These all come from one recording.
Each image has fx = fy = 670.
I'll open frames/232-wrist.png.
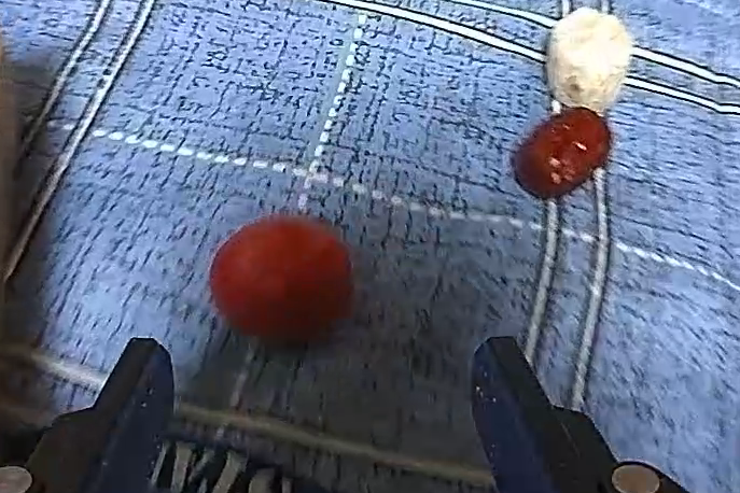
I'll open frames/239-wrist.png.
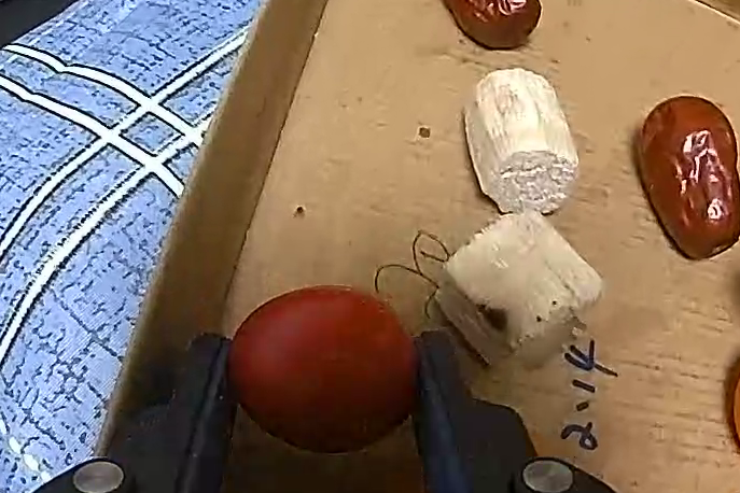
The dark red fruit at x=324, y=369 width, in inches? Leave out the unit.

1.2

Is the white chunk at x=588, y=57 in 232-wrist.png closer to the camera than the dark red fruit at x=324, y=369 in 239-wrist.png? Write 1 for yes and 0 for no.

0

